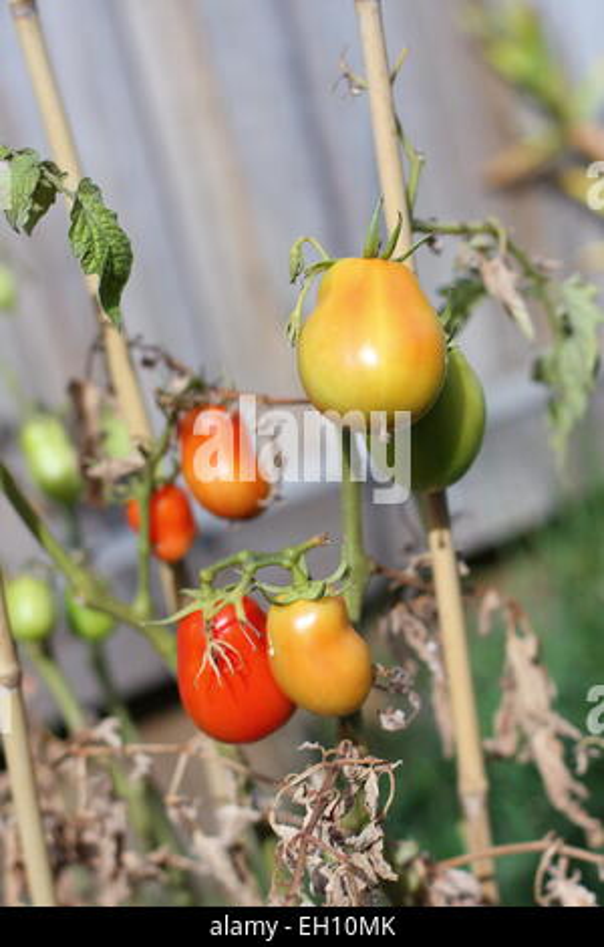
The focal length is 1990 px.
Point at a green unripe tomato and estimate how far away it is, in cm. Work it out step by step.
Location: (449, 430)
Endpoints: (427, 492), (470, 365)
Size in the image = √((470 − 427)² + (492 − 365)²) = 134 px
Real size ≈ 5.8 cm
Distance = focal length × real size ÷ size in the image = 1990 × 5.8 ÷ 134 = 86.1 cm
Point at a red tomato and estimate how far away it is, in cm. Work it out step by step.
Location: (230, 675)
Endpoints: (200, 611), (252, 742)
Size in the image = √((252 − 200)² + (742 − 611)²) = 141 px
Real size ≈ 6.0 cm
Distance = focal length × real size ÷ size in the image = 1990 × 6.0 ÷ 141 = 84.7 cm
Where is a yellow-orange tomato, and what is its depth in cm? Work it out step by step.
Location: (371, 341)
Endpoints: (361, 260), (389, 420)
Size in the image = √((389 − 361)² + (420 − 260)²) = 162 px
Real size ≈ 6.2 cm
Distance = focal length × real size ÷ size in the image = 1990 × 6.2 ÷ 162 = 76.2 cm
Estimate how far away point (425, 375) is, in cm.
76.9
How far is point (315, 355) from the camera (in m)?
0.773
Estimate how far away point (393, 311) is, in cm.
76.6
